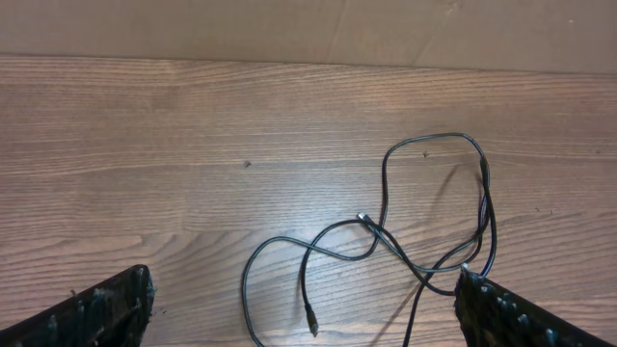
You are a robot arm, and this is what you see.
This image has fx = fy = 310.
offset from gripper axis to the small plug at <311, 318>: Right by 3 mm; down by 252 mm.
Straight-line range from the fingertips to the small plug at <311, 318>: 317 mm.
